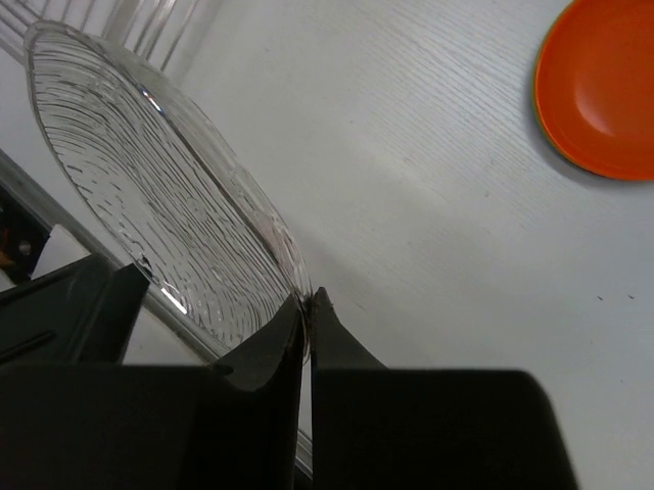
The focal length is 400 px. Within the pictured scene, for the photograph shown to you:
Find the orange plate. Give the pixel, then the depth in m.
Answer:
[603,92], 0.308 m

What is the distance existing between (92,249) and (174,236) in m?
0.383

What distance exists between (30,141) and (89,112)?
449mm

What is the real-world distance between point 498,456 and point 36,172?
2.134 feet

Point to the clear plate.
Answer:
[154, 184]

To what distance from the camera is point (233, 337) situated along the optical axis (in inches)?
8.81

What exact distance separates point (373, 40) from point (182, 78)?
0.704 feet

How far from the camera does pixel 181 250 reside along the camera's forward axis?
0.205m

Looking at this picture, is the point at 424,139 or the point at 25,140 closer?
the point at 424,139

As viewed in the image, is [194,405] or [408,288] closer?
[194,405]

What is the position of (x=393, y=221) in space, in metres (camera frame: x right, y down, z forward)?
(0.064, -0.029, 0.383)

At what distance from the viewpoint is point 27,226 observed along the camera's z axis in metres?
0.532

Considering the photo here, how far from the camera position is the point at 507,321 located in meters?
0.361

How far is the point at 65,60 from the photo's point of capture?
176 millimetres

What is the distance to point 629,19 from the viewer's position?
0.295m

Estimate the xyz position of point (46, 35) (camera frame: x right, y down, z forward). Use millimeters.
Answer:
(-122, -94, 172)

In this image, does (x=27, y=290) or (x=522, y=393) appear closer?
(x=522, y=393)

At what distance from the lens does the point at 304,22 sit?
38.8 cm

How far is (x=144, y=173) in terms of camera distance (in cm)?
19.1
